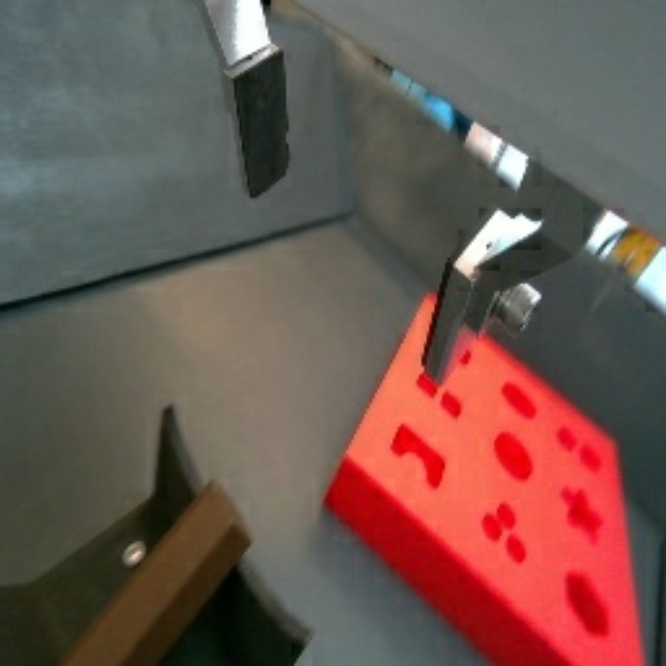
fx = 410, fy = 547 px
- the surface at (321, 404) distance from viewpoint (inches): 15
- camera-nearest of the surface at (81, 342) and the surface at (159, 607): surface at (159, 607)
- the surface at (235, 388) z-depth (inches): 14
- measured depth of the surface at (136, 136) (inches): 15
- the surface at (81, 342) ↔ the surface at (159, 607) distance (inches): 8
- camera-to-surface at (94, 113) distance (inches): 14
- the surface at (597, 287) camera depth (inches): 18
- the surface at (321, 404)–the surface at (136, 136) distance (inches): 10
